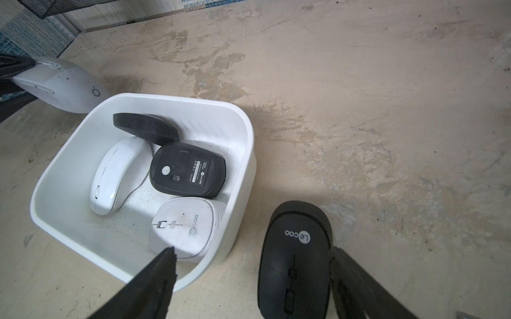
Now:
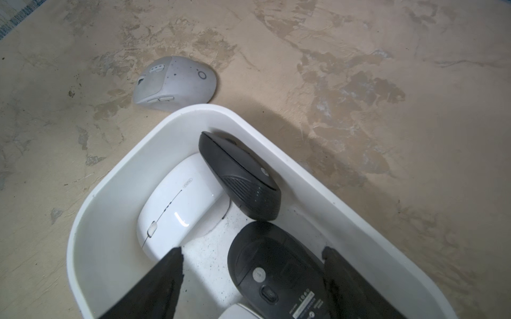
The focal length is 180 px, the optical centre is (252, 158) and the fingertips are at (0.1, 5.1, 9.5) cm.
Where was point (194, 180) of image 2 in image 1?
[119, 148]
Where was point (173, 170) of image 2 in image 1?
[107, 153]
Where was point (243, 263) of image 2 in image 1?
[154, 169]
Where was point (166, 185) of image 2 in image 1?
[103, 162]
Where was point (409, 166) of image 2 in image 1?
[255, 85]
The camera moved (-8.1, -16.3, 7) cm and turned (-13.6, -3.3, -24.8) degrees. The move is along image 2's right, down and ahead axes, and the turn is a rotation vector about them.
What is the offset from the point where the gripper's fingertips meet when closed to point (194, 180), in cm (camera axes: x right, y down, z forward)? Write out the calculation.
Same point in image 1: (119, 148)
Lens distortion: small
With the camera's turn undone = (119, 148) rotated by (13.6, 3.3, 24.8) degrees = (151, 50)
Disparity in y = 50 - 180 = -130 px
Pixels from centre = 50 - 158 = -108 px
Depth = (focal length · move down - pixels from centre · move ahead) / disparity = (180 · (-16.3) - (-108) · 7) / (-130) = (-2934 - (-756)) / (-130) = -2178 / (-130) = 16.8 cm
Right of the camera = (x - centre x) · depth / focal length = (194 - 252) · 16.8 / 180 = -5.4 cm
Down from the camera = (y - centre y) · depth / focal length = (180 - 158) · 16.8 / 180 = 2.1 cm
From the fingertips = (right, down, depth) - fingertips = (-5.4, 2.1, 16.8) - (0.1, 5.1, 9.5) = (-5.5, -3.0, 7.3) cm
Would closing now pinch that exact spot? no
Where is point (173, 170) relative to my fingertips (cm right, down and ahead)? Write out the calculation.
Same point in image 1: (107, 153)
Lens distortion: small
With the camera's turn undone = (107, 153) rotated by (13.6, 3.3, 24.8) degrees = (138, 50)
Disparity in y = 50 - 170 = -120 px
Pixels from centre = 50 - 158 = -108 px
Depth = (focal length · move down - pixels from centre · move ahead) / disparity = (180 · (-16.3) - (-108) · 7) / (-120) = (-2934 - (-756)) / (-120) = -2178 / (-120) = 18.1 cm
Right of the camera = (x - centre x) · depth / focal length = (173 - 252) · 18.1 / 180 = -7.9 cm
Down from the camera = (y - centre y) · depth / focal length = (170 - 158) · 18.1 / 180 = 1.2 cm
From the fingertips = (right, down, depth) - fingertips = (-7.9, 1.2, 18.1) - (0.1, 5.1, 9.5) = (-8.0, -3.9, 8.6) cm
Would closing now pinch that exact spot? no
